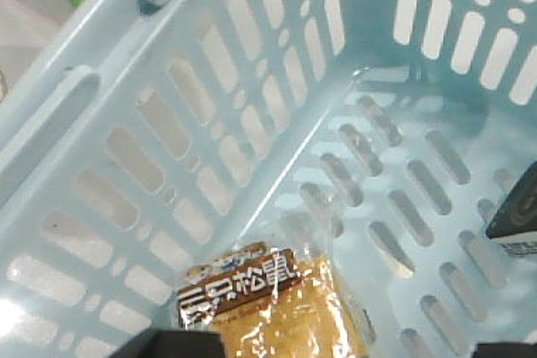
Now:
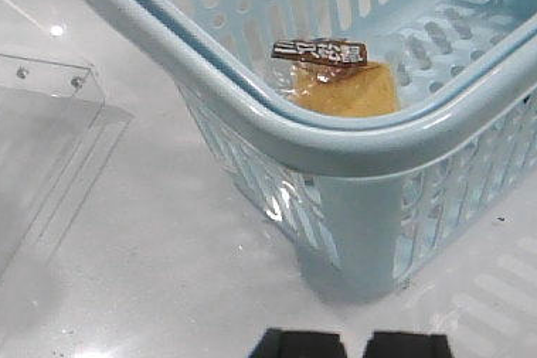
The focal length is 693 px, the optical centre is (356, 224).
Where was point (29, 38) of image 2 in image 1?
out of view
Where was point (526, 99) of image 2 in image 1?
out of view
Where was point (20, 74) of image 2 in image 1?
out of view
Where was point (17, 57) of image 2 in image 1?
out of view
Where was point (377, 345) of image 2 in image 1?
on the gripper
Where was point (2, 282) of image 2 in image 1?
out of view
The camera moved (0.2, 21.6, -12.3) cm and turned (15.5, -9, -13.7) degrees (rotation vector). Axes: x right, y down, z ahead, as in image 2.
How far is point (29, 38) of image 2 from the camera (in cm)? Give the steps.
Match in image 1: out of view, so can't triangulate
Depth ~ 56.3 cm
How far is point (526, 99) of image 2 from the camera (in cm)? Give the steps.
Match in image 1: out of view, so can't triangulate
Depth ~ 35.2 cm
